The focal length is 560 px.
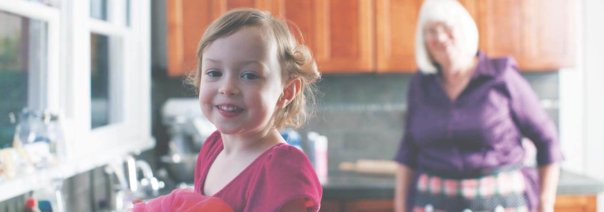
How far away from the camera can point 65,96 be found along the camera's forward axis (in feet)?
6.60

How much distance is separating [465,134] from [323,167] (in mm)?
1164

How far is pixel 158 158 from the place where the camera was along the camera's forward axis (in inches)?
128

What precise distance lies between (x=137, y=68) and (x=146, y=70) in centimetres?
5

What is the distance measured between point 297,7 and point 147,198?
1.25 meters

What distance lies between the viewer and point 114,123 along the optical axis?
273cm

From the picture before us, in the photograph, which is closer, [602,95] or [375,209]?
[375,209]

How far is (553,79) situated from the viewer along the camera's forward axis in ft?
10.8

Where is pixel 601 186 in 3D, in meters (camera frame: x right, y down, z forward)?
(1.38, 0.37, 2.58)

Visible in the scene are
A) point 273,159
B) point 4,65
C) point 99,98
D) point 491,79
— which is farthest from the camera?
point 99,98

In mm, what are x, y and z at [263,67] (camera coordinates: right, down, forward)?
(-52, -51, 747)

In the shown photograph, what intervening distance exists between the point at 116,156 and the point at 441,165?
1.33 metres

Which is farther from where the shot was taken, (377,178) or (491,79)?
(377,178)

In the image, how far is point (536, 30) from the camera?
288 cm

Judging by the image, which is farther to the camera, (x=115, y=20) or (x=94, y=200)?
(x=115, y=20)

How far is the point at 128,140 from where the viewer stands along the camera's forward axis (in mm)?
2770

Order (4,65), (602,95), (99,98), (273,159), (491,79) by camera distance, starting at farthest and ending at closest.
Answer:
(602,95)
(99,98)
(491,79)
(4,65)
(273,159)

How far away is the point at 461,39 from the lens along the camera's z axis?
1.98 m

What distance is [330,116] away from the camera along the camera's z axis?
336cm

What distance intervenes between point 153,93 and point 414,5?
152 cm

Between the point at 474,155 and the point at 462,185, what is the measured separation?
117 mm

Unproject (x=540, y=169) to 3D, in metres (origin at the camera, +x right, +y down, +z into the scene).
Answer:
(0.90, 0.24, 2.11)

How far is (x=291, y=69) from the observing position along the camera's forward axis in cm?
83
